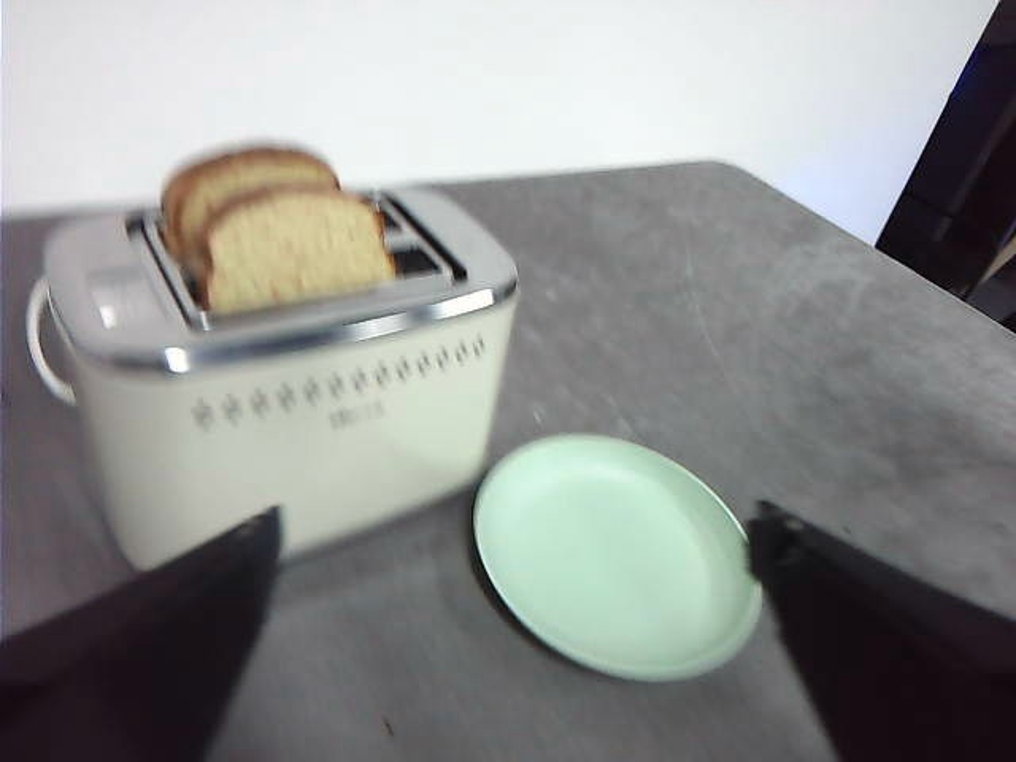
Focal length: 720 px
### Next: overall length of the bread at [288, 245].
9.6 centimetres

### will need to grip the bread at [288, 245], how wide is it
5.9 centimetres

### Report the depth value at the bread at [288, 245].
38.4 centimetres

